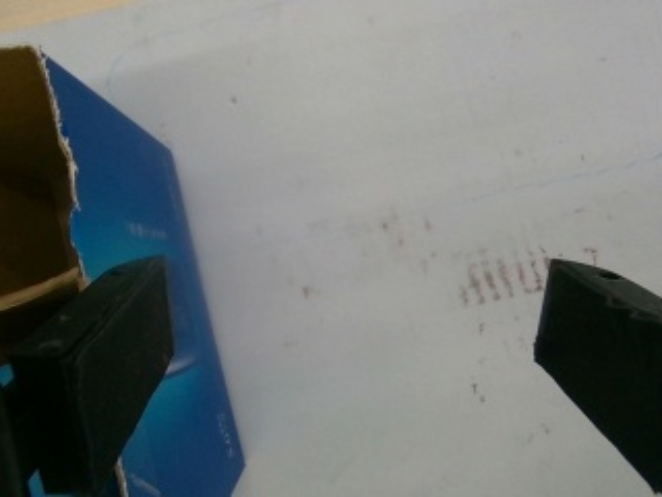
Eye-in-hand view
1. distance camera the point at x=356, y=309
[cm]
33.8cm
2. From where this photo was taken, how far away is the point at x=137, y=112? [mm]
340mm
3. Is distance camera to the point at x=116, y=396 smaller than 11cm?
Yep
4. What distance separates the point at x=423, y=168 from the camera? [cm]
34.1cm
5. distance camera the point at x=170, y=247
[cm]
28.6cm
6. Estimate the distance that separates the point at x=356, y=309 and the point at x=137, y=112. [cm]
22.6cm
